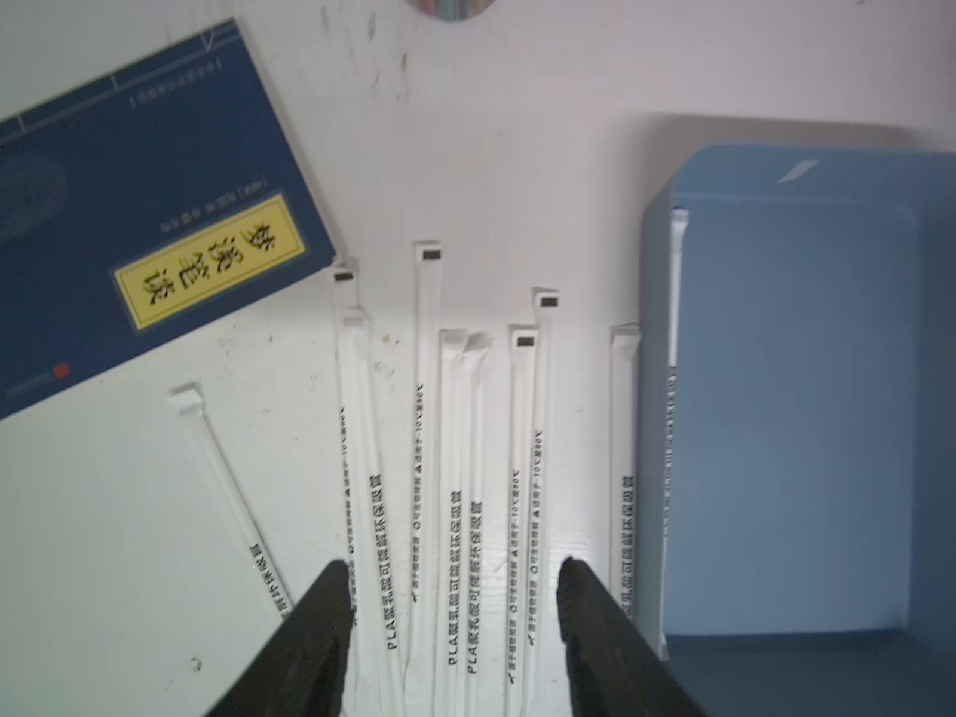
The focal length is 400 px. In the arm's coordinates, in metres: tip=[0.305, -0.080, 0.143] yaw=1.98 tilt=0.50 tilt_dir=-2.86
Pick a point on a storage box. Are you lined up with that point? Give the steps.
Storage box: pixel (828, 598)
Going straight down, the gripper lands at: (450, 458)
Error right in the image ≈ 0.220 m
Error up in the image ≈ -0.080 m
Image right, in the arm's axes = (cos(yaw), sin(yaw)) = (cos(1.98), sin(1.98)) = (-0.398, 0.917)
Image up, in the arm's axes = (-sin(yaw), cos(yaw)) = (-0.917, -0.398)
Move = error right × image right + error up × image up = 0.220 × (-0.398, 0.917) + (-0.080) × (-0.917, -0.398) = (-0.014, 0.234) m
Goal = tip + move = (0.305, -0.080) + (-0.014, 0.234) = (0.291, 0.154) m
Length of the move = √((-0.014)² + 0.234²) = 0.234 m
Lined up (within 0.02 m)? 0.234 ≥ 0.02, so no
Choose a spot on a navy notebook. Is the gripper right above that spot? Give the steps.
Navy notebook: pixel (119, 215)
Going straight down, the gripper lands at: (450, 458)
Error right in the image ≈ -0.166 m
Error up in the image ≈ 0.119 m
Image right, in the arm's axes = (cos(yaw), sin(yaw)) = (cos(1.98), sin(1.98)) = (-0.398, 0.917)
Image up, in the arm's axes = (-sin(yaw), cos(yaw)) = (-0.917, -0.398)
Move = error right × image right + error up × image up = -0.166 × (-0.398, 0.917) + 0.119 × (-0.917, -0.398) = (-0.043, -0.200) m
Goal = tip + move = (0.305, -0.080) + (-0.043, -0.200) = (0.262, -0.280) m
Length of the move = √((-0.043)² + (-0.200)²) = 0.205 m
Lined up (within 0.02 m)? 0.205 ≥ 0.02, so no
